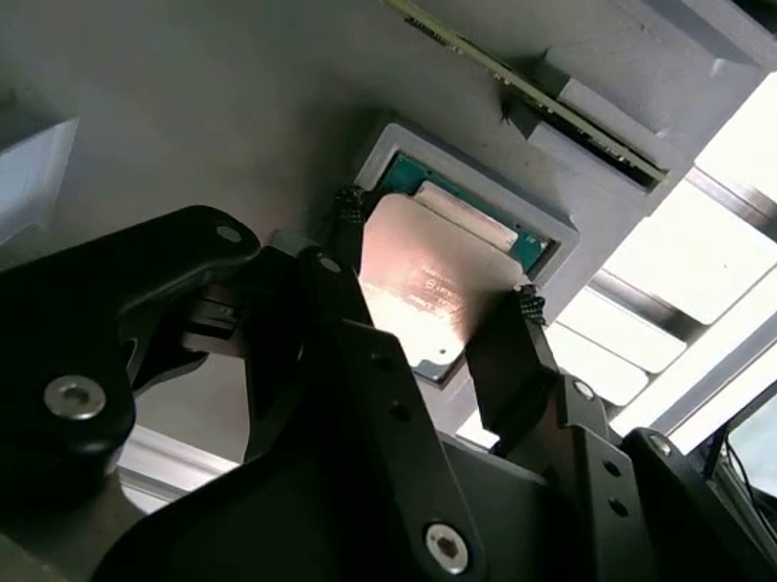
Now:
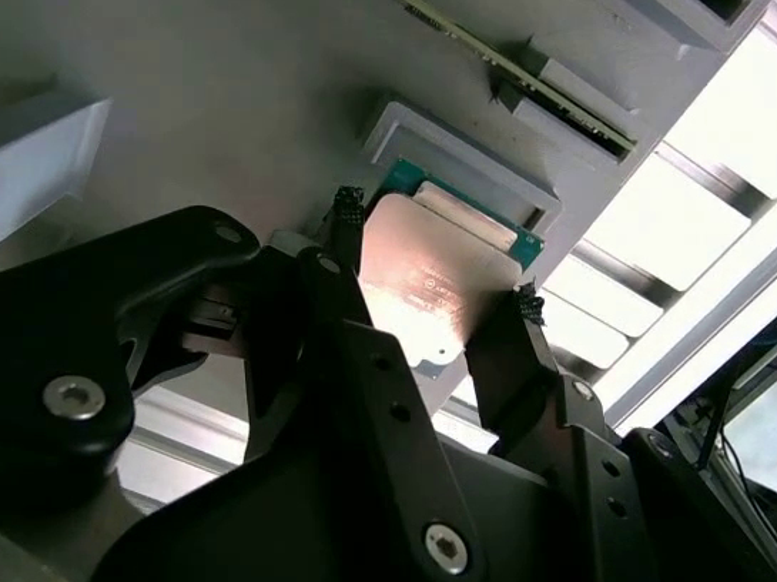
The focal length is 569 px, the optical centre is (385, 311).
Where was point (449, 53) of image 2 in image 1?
[455, 68]
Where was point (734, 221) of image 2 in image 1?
[767, 250]
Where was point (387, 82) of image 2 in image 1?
[385, 100]
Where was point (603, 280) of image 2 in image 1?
[622, 313]
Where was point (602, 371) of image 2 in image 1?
[619, 408]
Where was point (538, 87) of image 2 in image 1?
[556, 110]
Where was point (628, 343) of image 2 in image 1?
[647, 379]
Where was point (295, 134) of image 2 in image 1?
[283, 158]
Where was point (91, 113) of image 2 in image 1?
[57, 134]
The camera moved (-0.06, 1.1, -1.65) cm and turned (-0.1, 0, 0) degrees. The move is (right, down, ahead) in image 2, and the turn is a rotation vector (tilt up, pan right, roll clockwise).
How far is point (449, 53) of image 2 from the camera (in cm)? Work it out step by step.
In image 1: (455, 68)
Lens distortion: small
Corrected for the turn = (455, 68) rotated by (0.1, 0, 0) degrees = (455, 67)
Shift in y = 67 - 53 = 14 px
Pixels from centre = 67 - 311 = -244 px
Depth = (focal length · move down - pixels from centre · move ahead) / shift = (569 · 1.1 - (-244) · (-1.65)) / 14 = (625.9 - 402.6) / 14 = 223.3 / 14 = 16.0 cm
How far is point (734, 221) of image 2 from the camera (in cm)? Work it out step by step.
In image 1: (767, 250)
Lens distortion: small
Corrected for the turn = (767, 250) rotated by (0.1, 0, 0) degrees = (767, 249)
Shift in x = 767 - 734 = 33 px
Pixels from centre = 767 - 385 = 382 px
Depth = (focal length · move right - pixels from centre · move ahead) / shift = (569 · (-0.06) - 382 · (-1.65)) / 33 = (-34.14 - (-630.3)) / 33 = 596.16 / 33 = 18.1 cm
